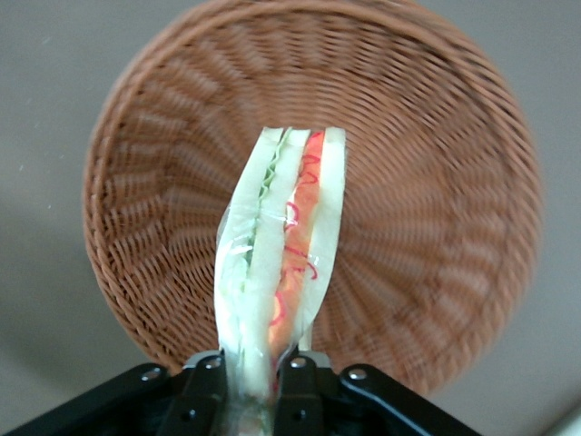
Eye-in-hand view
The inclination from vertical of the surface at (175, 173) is 78 deg.
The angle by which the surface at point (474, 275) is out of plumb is 28 deg.
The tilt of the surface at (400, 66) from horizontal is 64 deg.
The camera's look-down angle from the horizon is 76 deg.
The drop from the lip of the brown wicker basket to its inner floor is 45mm.
